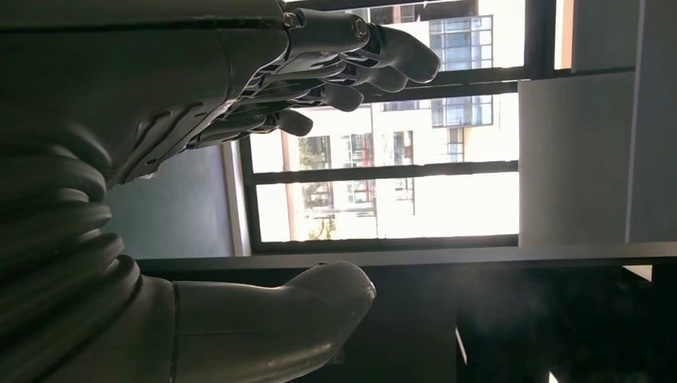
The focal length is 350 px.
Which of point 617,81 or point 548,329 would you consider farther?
point 617,81

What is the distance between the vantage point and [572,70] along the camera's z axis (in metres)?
1.46

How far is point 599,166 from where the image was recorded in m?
1.48

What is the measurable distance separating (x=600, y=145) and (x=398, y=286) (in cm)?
161.6

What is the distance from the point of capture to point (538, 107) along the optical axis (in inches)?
59.36

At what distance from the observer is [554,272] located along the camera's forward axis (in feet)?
0.92

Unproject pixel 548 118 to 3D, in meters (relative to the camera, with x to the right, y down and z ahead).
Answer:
(0.914, -0.331, 1.503)

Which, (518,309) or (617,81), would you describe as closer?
(518,309)

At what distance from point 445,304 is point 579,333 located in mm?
111

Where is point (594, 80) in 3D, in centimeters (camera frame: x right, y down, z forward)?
(108.5, -48.6, 145.4)

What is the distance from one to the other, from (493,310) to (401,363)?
0.09 m

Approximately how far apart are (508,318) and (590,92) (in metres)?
1.59

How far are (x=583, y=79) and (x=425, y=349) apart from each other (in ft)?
5.38

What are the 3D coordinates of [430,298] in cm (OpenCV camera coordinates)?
(7.7, 9.0, 29.3)

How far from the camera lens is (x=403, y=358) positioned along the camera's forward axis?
303mm

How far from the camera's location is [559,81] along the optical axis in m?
1.48

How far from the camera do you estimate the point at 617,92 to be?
4.721 feet

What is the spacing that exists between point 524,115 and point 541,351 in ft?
4.85

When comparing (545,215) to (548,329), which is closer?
(548,329)

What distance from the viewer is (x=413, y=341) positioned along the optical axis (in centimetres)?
30.0

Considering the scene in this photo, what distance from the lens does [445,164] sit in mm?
1779
